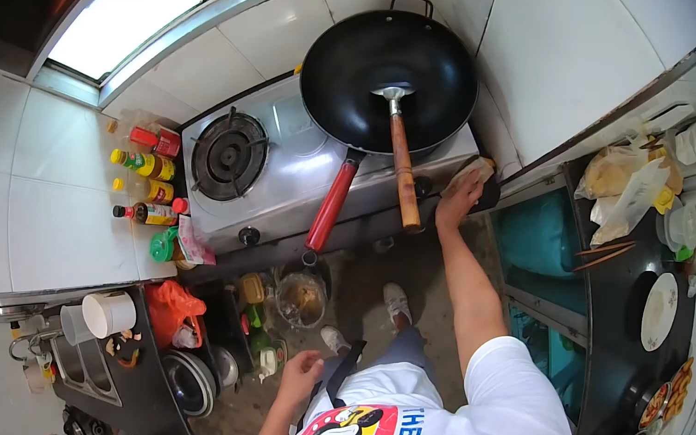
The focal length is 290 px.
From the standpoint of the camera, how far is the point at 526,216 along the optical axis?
84.8 cm

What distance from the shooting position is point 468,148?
0.558m

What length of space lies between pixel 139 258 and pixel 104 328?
22.7 centimetres

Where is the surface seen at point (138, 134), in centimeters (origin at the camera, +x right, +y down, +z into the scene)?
(-57.2, -23.9, 60.3)

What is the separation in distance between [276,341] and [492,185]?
120.8cm

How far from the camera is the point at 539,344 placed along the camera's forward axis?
3.179 feet

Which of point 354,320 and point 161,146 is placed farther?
point 354,320

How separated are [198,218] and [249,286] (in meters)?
0.612

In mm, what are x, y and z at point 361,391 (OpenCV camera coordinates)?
(27, 285, 404)

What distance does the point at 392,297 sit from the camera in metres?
1.221

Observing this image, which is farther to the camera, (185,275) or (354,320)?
(354,320)

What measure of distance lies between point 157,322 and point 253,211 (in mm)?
487

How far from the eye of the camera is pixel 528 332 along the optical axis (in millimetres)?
1005

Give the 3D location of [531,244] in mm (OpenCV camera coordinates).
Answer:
(648, 88, 849)

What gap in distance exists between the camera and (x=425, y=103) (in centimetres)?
51.6

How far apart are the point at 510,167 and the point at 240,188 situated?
619 millimetres

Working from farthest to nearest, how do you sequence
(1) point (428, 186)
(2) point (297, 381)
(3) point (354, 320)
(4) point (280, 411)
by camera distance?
(3) point (354, 320) → (1) point (428, 186) → (2) point (297, 381) → (4) point (280, 411)

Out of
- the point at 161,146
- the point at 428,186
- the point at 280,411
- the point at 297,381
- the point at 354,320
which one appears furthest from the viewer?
the point at 354,320

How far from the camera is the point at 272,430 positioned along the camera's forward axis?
355 mm

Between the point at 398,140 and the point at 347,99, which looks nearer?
the point at 398,140

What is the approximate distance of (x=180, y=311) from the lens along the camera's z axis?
736mm

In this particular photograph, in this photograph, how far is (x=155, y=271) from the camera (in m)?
0.670

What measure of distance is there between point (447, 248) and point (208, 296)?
984 mm
